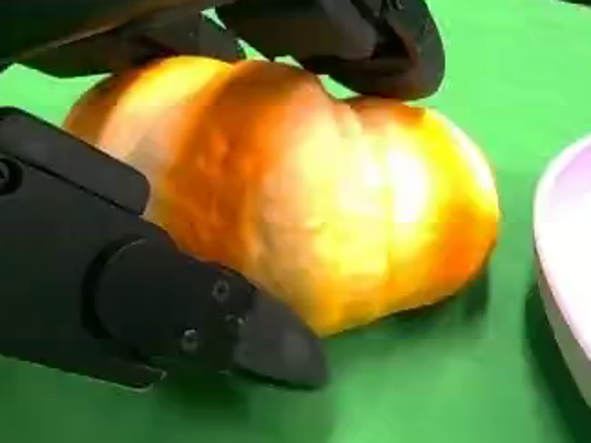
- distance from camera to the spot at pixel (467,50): 33 centimetres
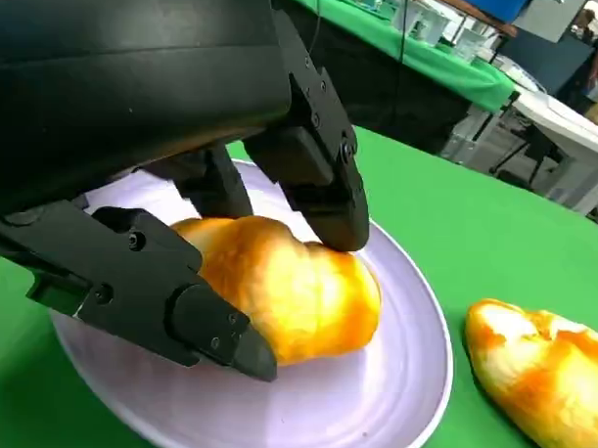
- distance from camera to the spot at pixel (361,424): 16 centimetres
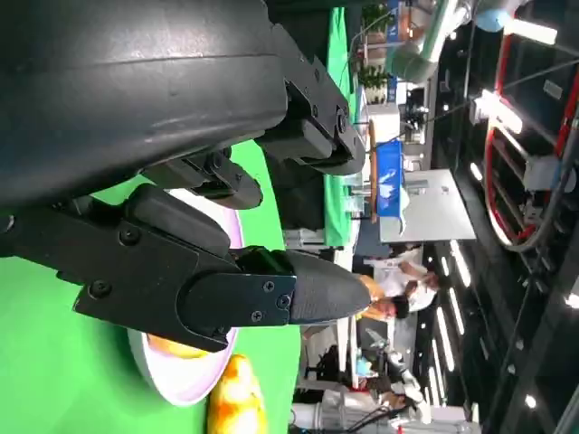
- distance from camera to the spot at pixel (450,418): 259 centimetres
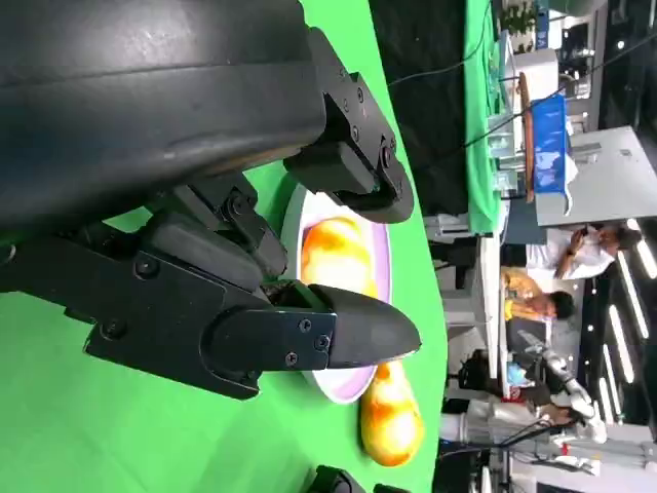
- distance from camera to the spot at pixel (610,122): 552 centimetres
